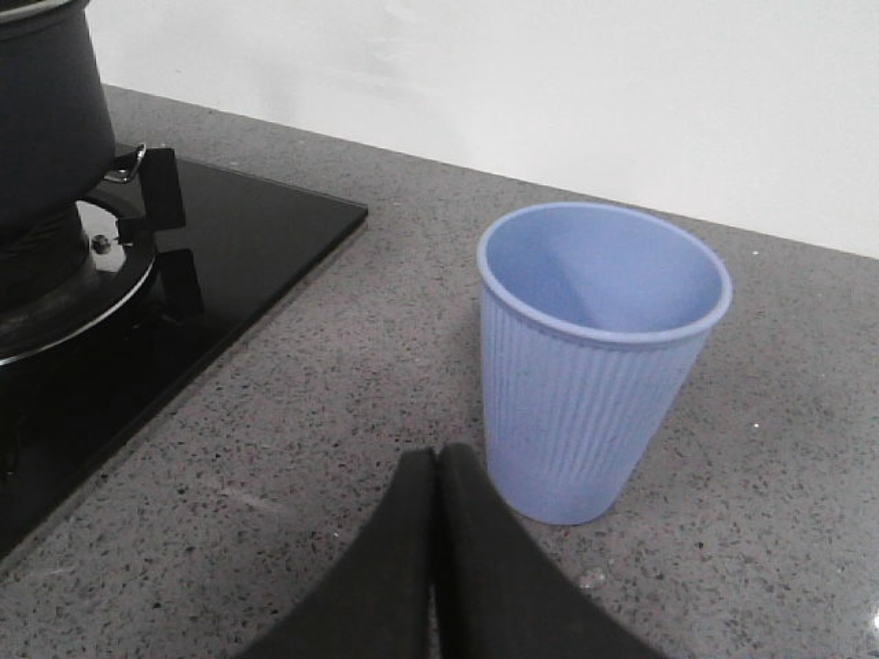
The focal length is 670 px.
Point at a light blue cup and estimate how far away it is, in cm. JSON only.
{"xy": [606, 301], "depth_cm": 27.2}
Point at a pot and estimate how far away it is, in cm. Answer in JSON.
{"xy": [56, 131], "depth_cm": 29.8}
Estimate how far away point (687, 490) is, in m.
0.29
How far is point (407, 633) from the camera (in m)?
0.06
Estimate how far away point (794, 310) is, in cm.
39.7
